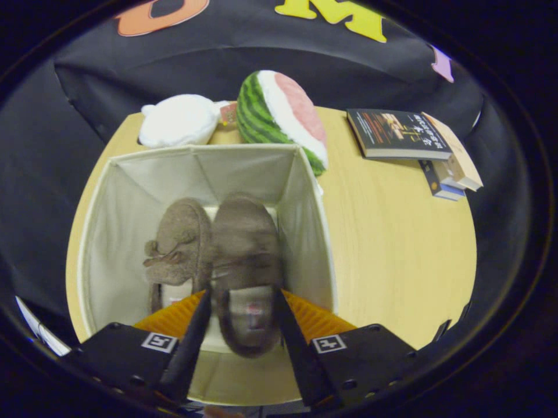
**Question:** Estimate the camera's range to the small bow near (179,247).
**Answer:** 18.7 cm.

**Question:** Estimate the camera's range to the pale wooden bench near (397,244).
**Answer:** 30.1 cm.

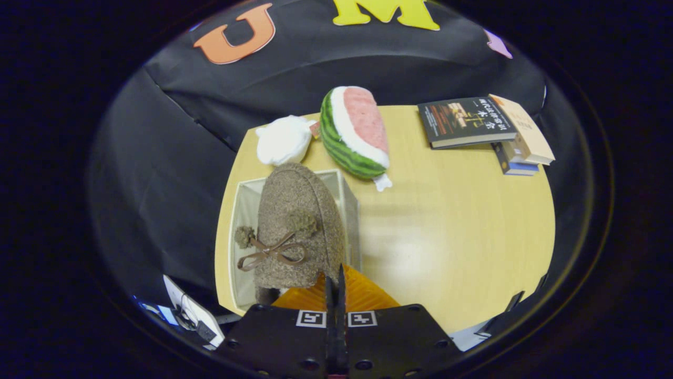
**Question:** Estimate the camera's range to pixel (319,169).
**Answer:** 43.9 cm.

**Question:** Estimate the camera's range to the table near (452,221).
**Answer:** 30.7 cm.

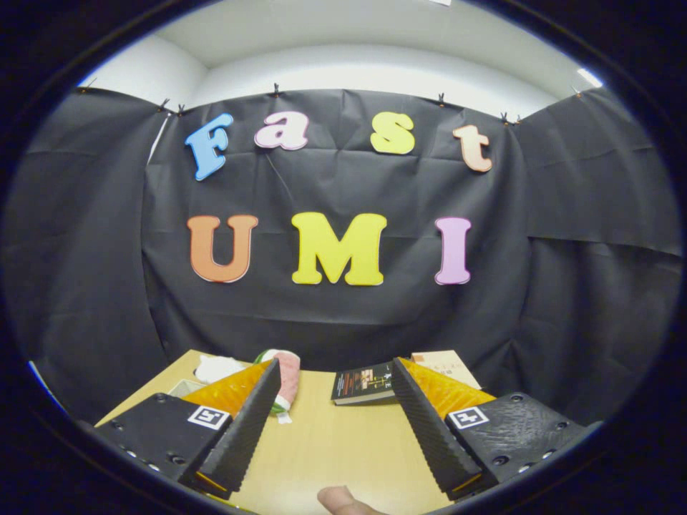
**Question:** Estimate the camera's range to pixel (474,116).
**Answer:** 83.9 cm.

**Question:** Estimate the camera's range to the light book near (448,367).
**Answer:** 57.5 cm.

